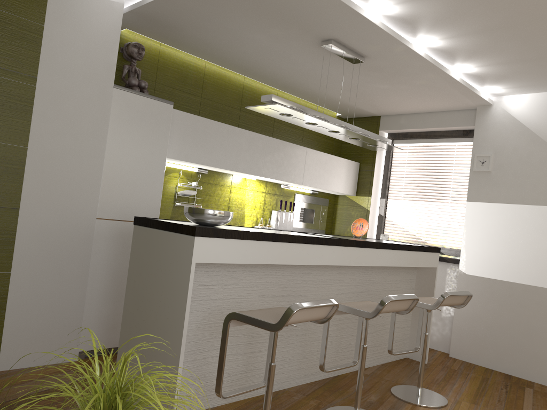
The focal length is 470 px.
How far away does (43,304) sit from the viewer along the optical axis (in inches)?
130

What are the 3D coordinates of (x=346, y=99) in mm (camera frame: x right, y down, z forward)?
(829, -1206, 5387)

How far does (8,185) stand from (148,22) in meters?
1.68

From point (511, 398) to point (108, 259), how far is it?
11.2 feet

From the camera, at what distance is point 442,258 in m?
5.19

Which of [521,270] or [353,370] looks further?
[521,270]

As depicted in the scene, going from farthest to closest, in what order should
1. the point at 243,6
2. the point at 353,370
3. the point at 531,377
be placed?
the point at 531,377 → the point at 353,370 → the point at 243,6

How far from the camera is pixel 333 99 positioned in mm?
5480

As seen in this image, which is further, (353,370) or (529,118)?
(529,118)

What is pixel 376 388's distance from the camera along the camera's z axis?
3.69m

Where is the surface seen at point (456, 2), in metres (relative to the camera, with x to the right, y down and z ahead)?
(1.18, -1.31, 3.06)

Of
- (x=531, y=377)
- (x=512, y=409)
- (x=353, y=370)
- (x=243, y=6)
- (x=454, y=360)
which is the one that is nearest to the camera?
(x=243, y=6)

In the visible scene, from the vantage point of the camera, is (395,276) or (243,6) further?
(395,276)

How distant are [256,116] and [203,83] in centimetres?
77

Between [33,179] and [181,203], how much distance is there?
1600 millimetres

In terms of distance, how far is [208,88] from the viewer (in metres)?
4.76

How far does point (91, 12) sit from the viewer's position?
3409 mm

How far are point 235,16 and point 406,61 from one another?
1.49 m

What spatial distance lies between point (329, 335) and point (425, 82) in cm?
250

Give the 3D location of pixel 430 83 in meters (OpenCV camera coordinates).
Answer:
(1.48, -1.15, 4.48)

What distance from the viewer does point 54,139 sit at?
3.29m

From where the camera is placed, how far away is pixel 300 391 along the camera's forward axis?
3.45 m

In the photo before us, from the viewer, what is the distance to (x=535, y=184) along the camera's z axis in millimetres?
4571
